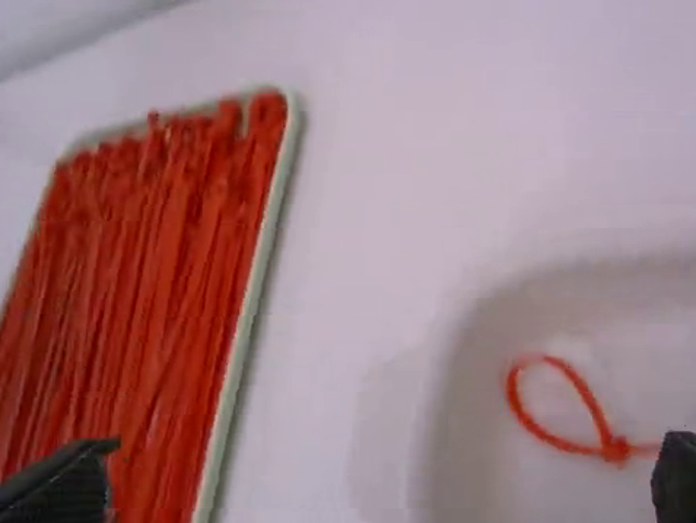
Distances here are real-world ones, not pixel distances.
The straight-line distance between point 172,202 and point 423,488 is 9.7in.
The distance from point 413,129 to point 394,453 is 6.8in.
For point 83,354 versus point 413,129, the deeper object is point 83,354.
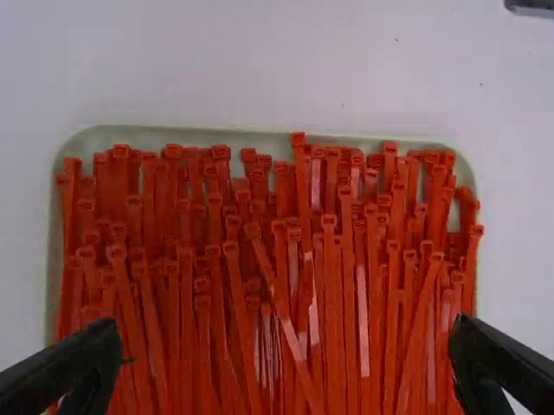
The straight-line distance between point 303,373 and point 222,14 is 9.0in.
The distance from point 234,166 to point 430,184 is 5.1in.
